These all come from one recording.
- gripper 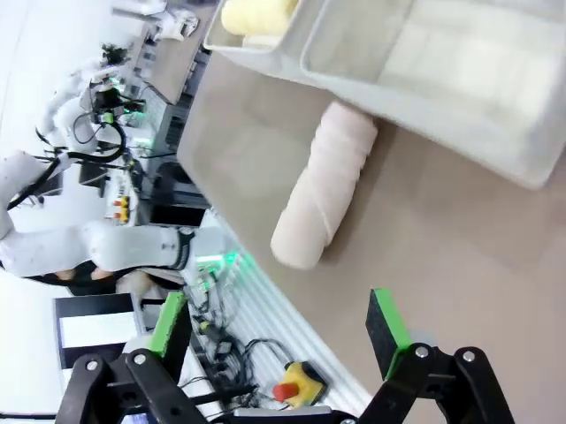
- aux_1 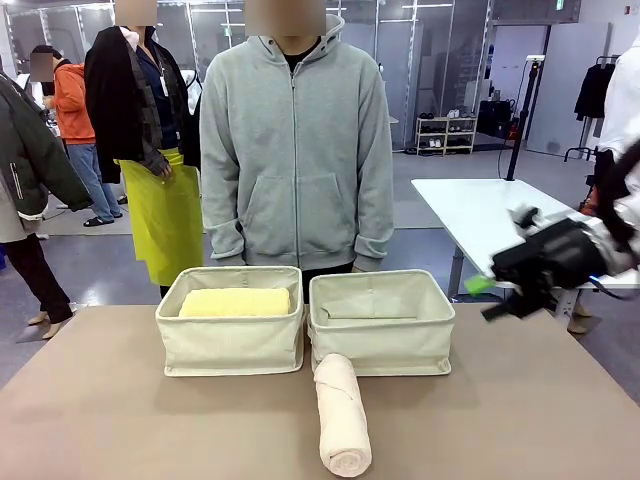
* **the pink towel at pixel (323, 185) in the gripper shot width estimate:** 7 centimeters
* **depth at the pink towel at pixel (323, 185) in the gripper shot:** 38 centimeters
